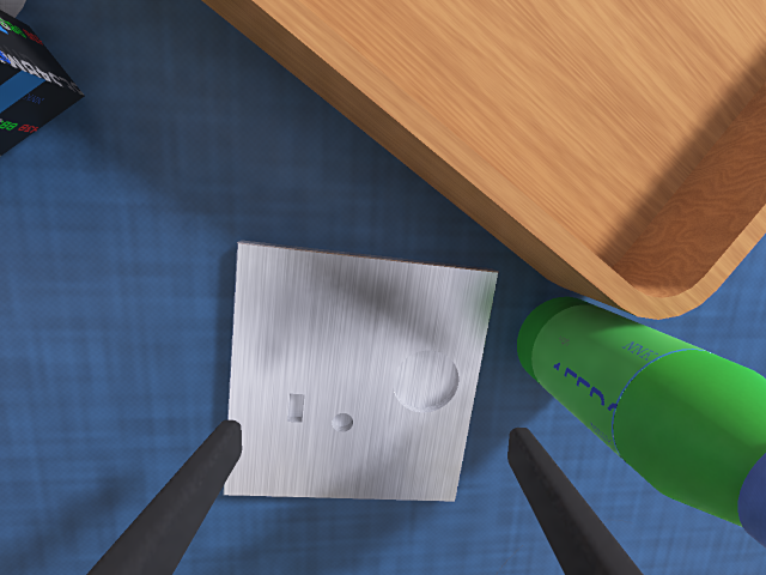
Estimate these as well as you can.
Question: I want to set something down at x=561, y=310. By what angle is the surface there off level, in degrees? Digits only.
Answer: 89

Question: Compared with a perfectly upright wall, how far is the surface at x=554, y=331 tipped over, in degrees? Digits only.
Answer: 0

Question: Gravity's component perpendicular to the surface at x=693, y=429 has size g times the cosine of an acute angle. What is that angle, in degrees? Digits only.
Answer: 69

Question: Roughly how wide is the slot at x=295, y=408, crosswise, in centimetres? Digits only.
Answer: 0.6

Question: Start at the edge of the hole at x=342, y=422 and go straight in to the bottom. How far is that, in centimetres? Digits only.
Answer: 0.5

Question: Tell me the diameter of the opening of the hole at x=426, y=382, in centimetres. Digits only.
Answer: 3.0

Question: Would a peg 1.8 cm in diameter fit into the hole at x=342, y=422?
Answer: No.

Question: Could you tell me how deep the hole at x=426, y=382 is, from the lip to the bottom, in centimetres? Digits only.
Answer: 0.5

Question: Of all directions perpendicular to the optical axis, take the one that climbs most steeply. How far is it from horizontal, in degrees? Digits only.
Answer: 14

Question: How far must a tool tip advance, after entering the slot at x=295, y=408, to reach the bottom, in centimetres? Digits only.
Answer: 0.4

